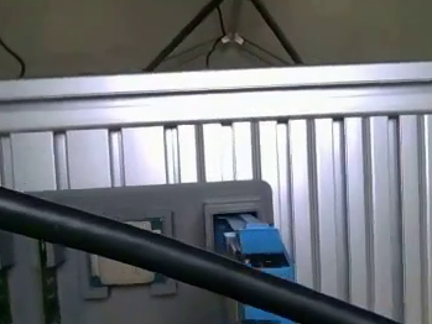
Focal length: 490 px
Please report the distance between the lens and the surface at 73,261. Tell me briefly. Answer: Looking through the camera, the surface at 73,261 is about 33.6cm away.
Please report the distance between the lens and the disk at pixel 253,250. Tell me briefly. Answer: Looking through the camera, the disk at pixel 253,250 is about 18.1cm away.
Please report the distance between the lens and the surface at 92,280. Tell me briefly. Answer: Looking through the camera, the surface at 92,280 is about 32.8cm away.
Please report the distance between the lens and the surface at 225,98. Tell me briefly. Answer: Looking through the camera, the surface at 225,98 is about 35.2cm away.
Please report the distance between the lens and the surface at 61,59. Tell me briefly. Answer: Looking through the camera, the surface at 61,59 is about 120.7cm away.
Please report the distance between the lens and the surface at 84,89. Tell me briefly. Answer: Looking through the camera, the surface at 84,89 is about 34.7cm away.
